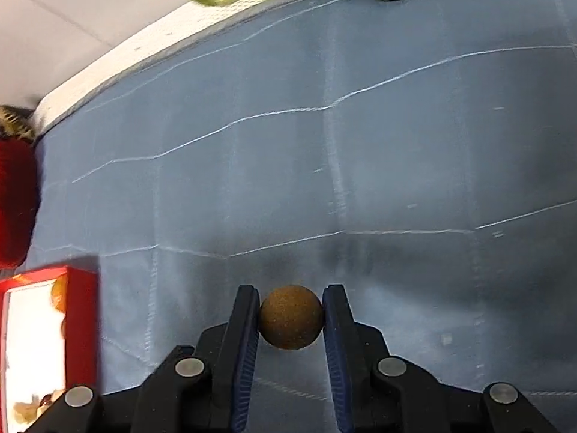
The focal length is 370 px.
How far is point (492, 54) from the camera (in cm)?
13.9
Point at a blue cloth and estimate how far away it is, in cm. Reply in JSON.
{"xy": [535, 160], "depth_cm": 12.1}
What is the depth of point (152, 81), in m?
0.281
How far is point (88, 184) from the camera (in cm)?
29.9
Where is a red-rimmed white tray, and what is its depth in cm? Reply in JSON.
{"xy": [42, 325], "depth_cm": 29.8}
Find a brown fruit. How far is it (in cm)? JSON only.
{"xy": [292, 314], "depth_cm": 10.9}
